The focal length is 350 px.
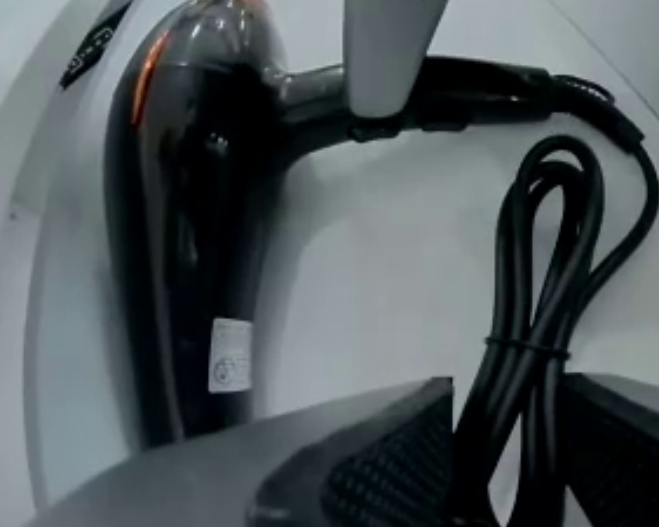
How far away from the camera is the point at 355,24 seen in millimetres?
101

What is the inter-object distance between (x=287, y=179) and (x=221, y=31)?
0.084m

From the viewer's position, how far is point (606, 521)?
0.063 metres

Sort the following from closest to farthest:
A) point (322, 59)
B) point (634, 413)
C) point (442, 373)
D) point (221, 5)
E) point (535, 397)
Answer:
point (634, 413), point (535, 397), point (442, 373), point (221, 5), point (322, 59)

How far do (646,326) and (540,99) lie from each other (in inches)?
4.57

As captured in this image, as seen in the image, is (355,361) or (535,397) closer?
(535,397)

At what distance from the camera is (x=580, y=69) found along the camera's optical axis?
0.479 feet

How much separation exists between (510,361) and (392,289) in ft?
0.241

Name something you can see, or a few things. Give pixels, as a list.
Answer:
- bundled black cord (556, 242)

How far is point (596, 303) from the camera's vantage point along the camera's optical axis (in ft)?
0.384

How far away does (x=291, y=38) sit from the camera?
0.874 feet

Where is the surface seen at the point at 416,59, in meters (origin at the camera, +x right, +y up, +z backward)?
(0.025, 0.070, -0.109)

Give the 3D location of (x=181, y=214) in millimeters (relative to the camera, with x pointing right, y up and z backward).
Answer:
(-58, 18, -147)

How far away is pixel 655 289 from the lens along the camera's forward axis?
0.105 meters

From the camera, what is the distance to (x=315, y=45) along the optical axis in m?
0.250

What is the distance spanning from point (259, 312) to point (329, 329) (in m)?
0.041

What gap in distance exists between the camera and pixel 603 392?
69mm

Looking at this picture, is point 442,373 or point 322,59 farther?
point 322,59
